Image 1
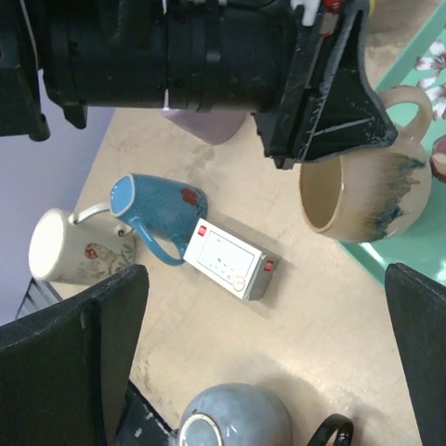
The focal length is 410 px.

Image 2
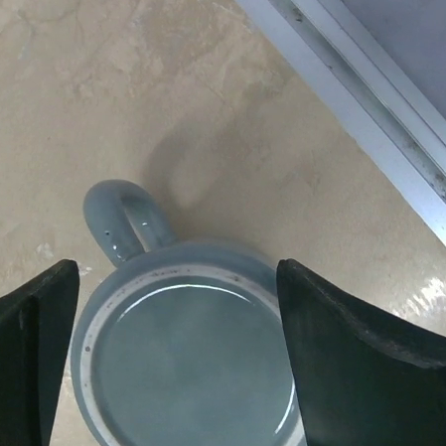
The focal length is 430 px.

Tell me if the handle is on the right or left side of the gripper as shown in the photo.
left

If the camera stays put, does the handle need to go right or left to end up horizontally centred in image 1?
left

